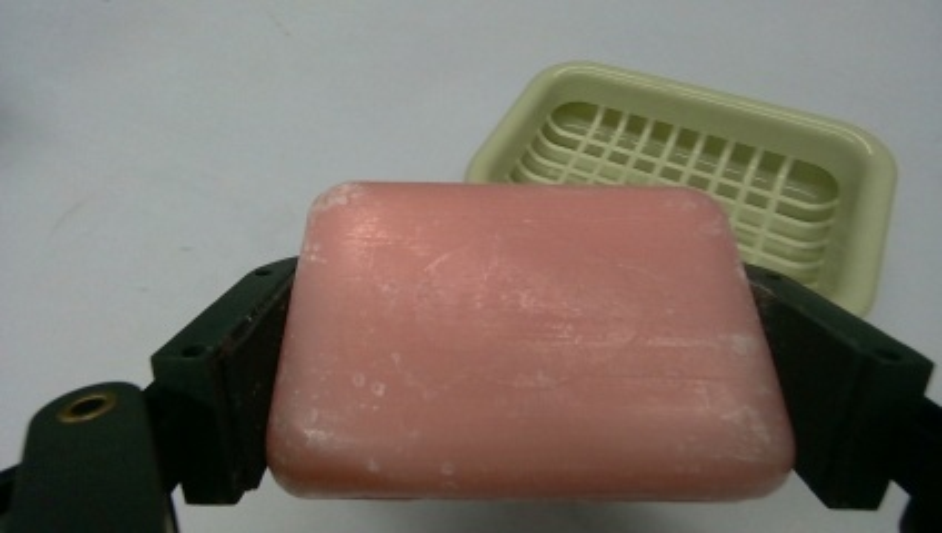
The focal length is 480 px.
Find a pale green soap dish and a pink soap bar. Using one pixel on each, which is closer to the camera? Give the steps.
Pale green soap dish: pixel (712, 167), depth ~ 17.4 cm
Pink soap bar: pixel (529, 343), depth ~ 6.8 cm
Comparison: 6.8 < 17.4
Closer to the camera: pink soap bar
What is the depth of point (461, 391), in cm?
6.5
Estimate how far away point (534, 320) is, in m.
0.070
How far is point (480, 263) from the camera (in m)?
0.075
